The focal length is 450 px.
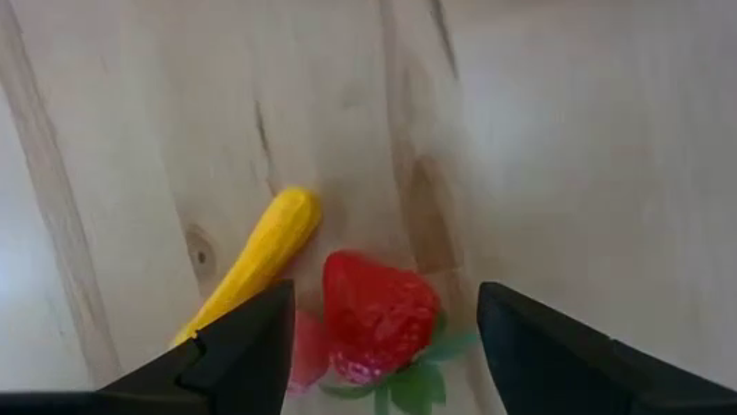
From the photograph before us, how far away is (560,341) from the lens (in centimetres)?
7.4

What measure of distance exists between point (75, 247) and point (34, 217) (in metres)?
0.017

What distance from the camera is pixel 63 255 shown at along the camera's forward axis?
0.448ft

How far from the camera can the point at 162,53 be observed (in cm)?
12.9

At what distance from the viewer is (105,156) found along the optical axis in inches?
5.23

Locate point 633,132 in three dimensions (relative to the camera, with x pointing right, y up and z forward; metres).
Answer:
(0.069, 0.019, 0.122)

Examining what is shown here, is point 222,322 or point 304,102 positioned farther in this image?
point 304,102

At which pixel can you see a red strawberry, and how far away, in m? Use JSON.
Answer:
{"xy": [376, 314], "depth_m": 0.114}

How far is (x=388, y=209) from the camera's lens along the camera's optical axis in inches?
5.02

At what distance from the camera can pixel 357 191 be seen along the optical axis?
12.8 cm

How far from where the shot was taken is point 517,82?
0.403ft

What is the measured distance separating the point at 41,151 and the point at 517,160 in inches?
5.61

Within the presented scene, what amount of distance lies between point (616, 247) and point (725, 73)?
5.1 centimetres

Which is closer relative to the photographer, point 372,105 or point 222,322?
point 222,322

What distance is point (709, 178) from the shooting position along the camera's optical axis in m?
0.121

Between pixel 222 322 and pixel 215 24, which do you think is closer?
pixel 222 322

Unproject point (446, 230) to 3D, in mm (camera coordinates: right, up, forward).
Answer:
(21, -6, 127)

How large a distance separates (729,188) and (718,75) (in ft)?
0.095
